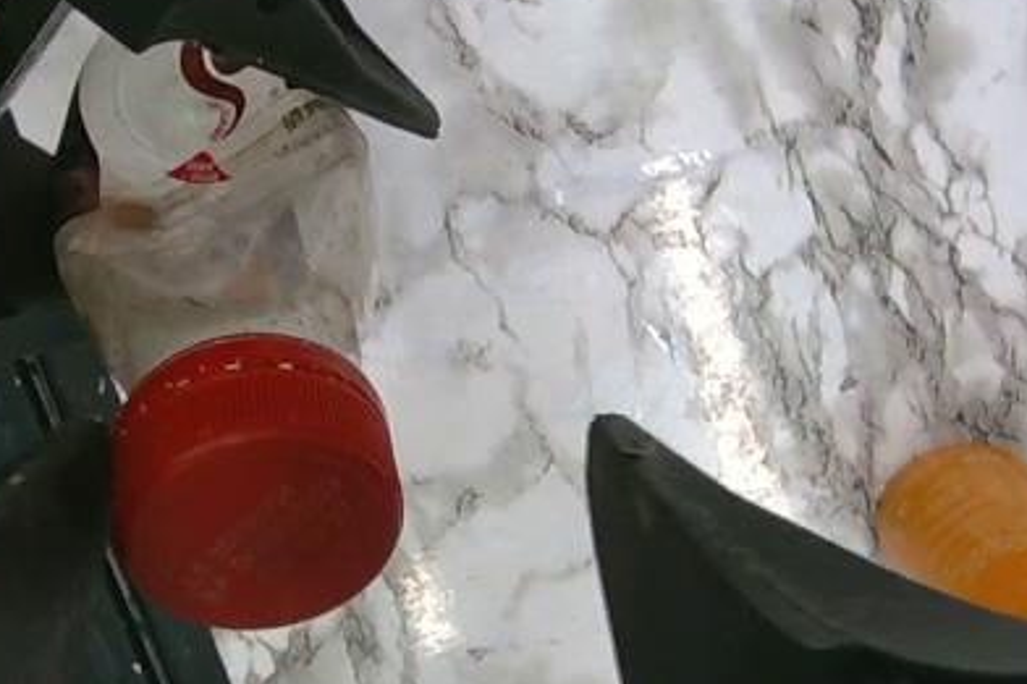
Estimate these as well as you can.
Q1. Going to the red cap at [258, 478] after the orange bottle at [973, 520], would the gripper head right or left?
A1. left

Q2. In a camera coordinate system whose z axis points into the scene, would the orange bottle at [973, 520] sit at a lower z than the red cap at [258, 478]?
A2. no

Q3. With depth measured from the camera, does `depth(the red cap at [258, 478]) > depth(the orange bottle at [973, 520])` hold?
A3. no

